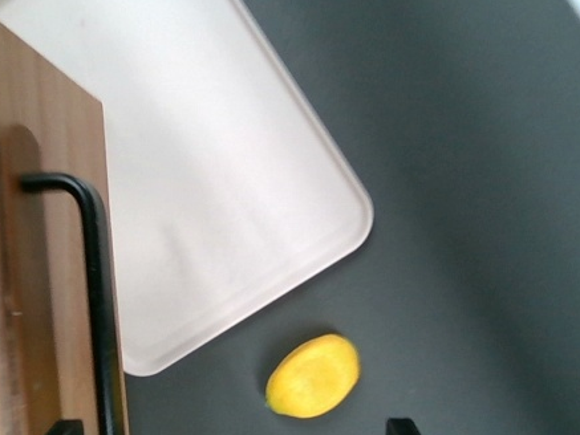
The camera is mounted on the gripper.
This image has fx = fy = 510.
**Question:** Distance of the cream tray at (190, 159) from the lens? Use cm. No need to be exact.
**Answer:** 46 cm

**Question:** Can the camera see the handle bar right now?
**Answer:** yes

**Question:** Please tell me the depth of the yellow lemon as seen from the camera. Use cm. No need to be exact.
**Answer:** 41 cm

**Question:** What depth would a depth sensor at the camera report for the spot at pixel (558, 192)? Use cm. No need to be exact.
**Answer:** 44 cm

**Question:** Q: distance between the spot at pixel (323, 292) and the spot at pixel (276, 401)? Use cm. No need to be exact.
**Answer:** 10 cm

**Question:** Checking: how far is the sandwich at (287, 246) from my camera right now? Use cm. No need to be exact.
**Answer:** I can't spot any sandwich.

